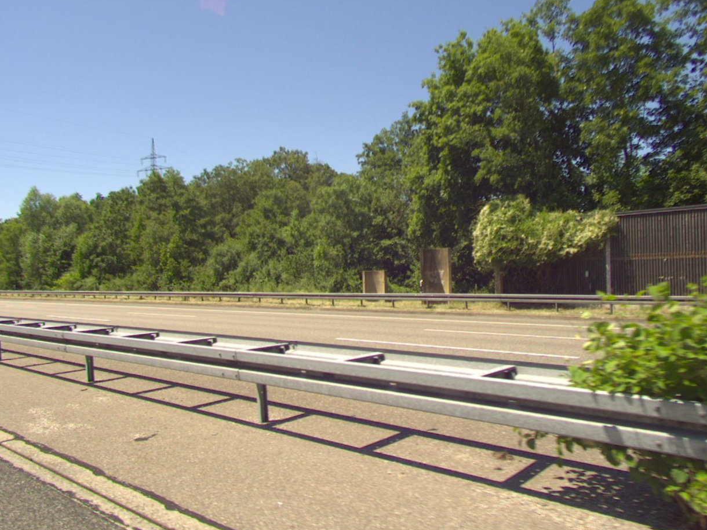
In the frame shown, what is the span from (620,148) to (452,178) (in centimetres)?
753

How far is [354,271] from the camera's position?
33973 mm

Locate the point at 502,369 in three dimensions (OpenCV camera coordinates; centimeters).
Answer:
(229, 156, 888)

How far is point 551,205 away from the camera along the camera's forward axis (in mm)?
25851

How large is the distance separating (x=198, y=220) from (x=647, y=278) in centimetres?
4492

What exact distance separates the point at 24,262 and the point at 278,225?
30.9m

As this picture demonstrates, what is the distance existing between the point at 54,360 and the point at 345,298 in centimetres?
1881

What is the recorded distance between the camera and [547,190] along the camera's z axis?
27385 mm

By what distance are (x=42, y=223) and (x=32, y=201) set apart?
2517mm

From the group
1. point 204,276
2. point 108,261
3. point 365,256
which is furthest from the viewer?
point 108,261

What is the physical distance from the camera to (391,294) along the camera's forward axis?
27.0 meters

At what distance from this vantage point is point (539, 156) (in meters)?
26.3

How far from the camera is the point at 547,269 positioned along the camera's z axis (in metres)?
24.6

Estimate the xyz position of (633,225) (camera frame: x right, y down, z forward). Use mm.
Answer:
(10663, -1468, 22109)

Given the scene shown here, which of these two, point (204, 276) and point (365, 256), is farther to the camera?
point (204, 276)

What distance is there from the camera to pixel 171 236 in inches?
1854

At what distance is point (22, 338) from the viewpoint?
9.29 meters

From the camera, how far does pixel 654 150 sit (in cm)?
2625

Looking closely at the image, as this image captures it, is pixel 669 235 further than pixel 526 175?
No

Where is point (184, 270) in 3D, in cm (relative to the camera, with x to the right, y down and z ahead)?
(-1312, 40, 4493)

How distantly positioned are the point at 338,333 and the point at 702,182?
1678 centimetres

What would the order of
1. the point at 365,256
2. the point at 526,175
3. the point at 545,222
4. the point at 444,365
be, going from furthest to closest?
the point at 365,256
the point at 526,175
the point at 545,222
the point at 444,365

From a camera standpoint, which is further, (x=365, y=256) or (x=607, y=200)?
(x=365, y=256)
